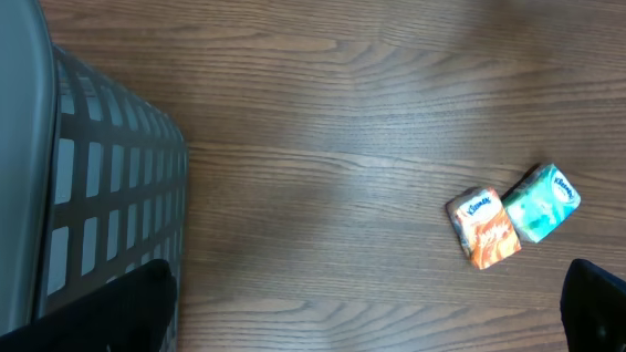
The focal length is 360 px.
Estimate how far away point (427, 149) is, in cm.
40.2
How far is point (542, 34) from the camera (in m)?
0.417
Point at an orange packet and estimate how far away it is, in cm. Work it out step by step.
Position in the image: (482, 224)
Opposite edges: (466, 193), (499, 260)
Apparent size = √((499 - 466)² + (260 - 193)²) = 75 px
Physical size ≈ 7.8 cm
Depth = focal length · physical size / apparent size = 360 · 7.8 / 75 = 37.4 cm
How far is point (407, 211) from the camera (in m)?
0.400
